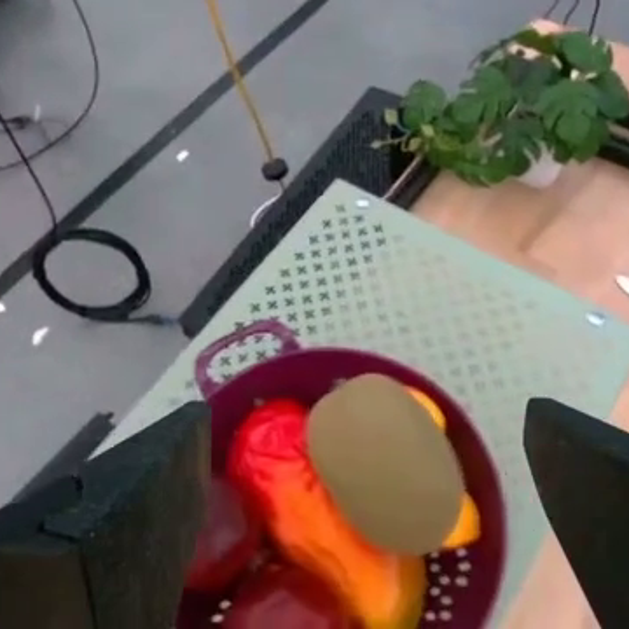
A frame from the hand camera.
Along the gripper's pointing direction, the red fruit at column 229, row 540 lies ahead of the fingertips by 77 millimetres.
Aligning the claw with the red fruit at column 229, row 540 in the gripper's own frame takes 42 millimetres to the left and 97 millimetres down.
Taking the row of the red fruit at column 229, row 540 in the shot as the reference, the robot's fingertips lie above it.
